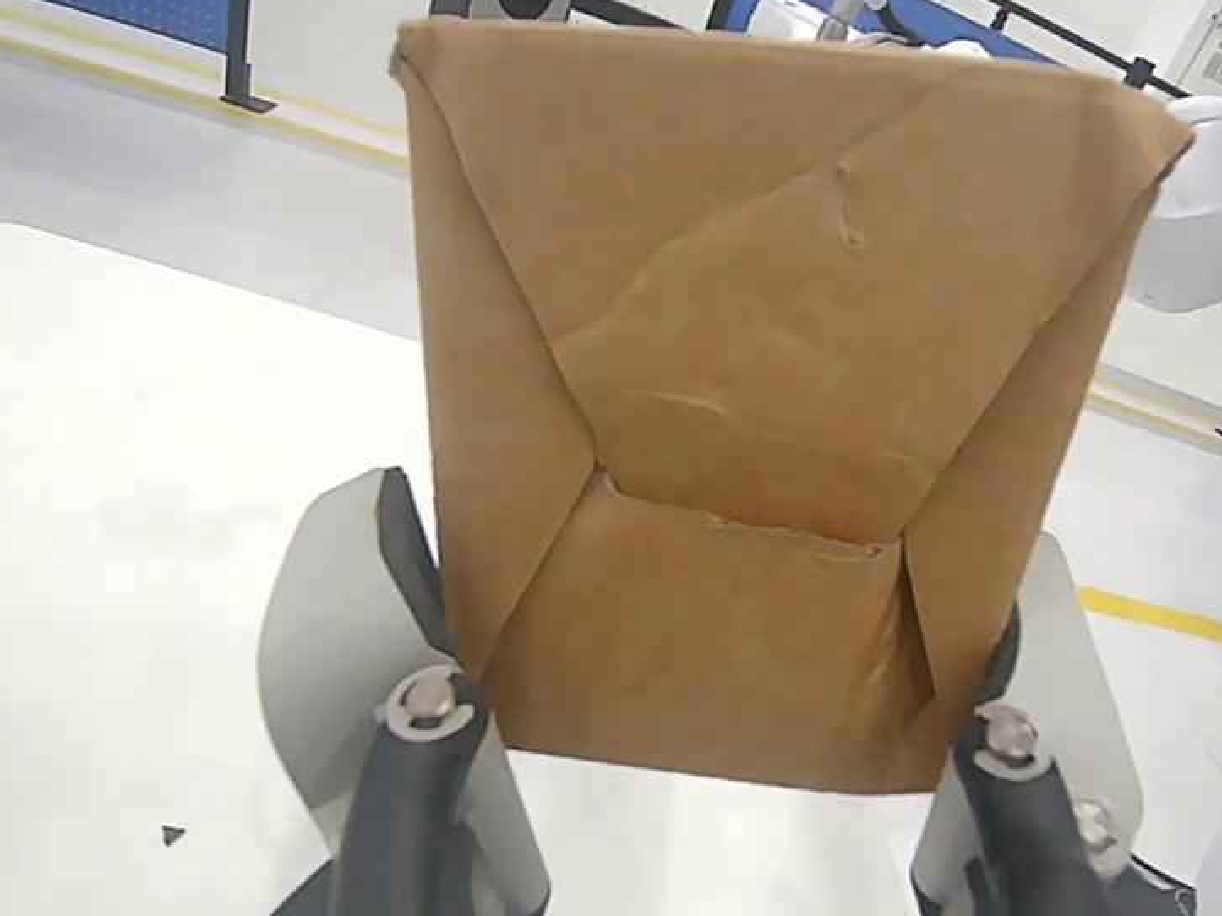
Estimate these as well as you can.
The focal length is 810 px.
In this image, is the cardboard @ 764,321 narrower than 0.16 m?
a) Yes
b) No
a)
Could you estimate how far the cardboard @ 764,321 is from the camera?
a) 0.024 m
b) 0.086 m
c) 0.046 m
b)
